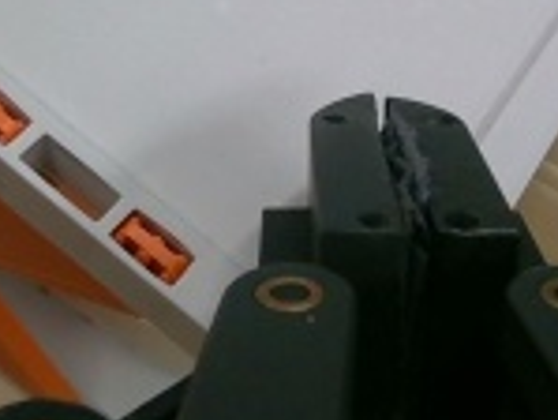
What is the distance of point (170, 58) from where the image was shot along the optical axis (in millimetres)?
125

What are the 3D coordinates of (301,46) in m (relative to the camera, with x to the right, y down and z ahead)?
(0.004, -0.027, 0.133)

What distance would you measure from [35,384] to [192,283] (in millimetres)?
141

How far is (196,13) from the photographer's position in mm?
129

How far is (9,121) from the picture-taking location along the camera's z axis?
11.0 centimetres

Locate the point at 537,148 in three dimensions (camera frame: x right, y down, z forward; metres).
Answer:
(0.045, -0.011, 0.139)

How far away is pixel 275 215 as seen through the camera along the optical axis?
0.096 m

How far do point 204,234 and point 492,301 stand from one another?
0.041m

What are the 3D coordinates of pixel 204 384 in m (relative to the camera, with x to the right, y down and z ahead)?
(-0.006, 0.013, 0.063)

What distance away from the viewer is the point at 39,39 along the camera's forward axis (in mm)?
119

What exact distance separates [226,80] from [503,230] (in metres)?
0.061

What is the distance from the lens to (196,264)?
0.332ft

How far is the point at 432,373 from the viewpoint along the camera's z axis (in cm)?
8.6

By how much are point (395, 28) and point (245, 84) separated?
3.1 centimetres

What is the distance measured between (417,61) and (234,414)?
0.308ft

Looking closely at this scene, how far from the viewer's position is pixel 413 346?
8.5cm

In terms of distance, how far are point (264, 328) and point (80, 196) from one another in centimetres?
5.4

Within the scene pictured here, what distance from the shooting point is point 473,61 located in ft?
0.470
